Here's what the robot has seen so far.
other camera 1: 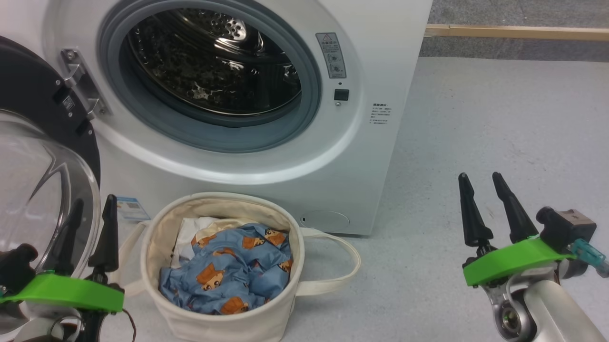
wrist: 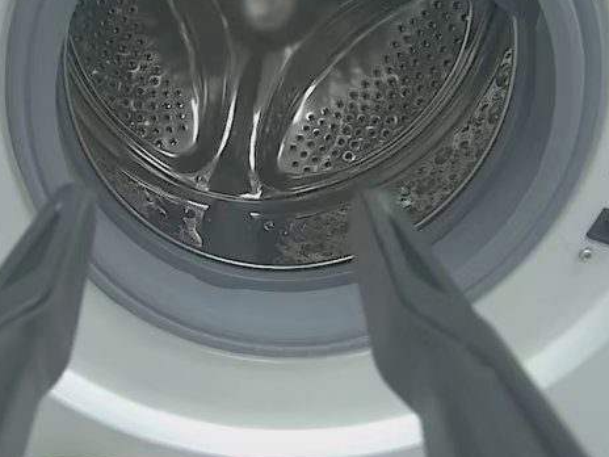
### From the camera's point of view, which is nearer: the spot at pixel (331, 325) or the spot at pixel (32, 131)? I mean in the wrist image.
the spot at pixel (32, 131)

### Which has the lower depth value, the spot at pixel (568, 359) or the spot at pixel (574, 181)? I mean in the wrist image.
the spot at pixel (574, 181)

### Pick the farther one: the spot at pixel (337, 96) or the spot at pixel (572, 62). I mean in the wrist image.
the spot at pixel (337, 96)

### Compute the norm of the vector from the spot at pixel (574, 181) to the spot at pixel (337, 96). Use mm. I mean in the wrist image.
344 mm

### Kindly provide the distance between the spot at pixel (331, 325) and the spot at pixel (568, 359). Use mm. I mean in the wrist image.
157 mm

